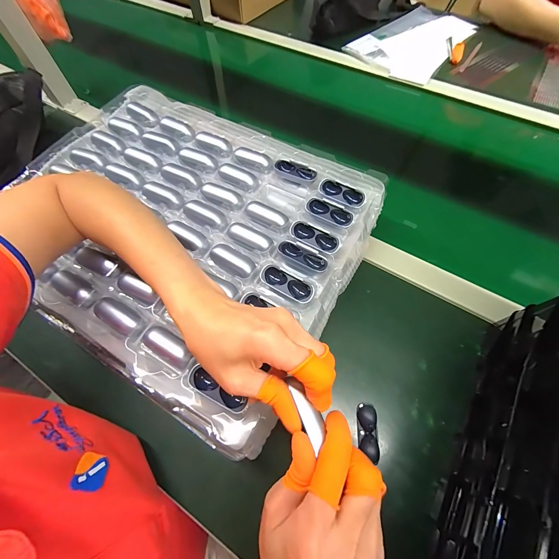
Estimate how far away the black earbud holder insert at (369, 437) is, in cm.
28.5
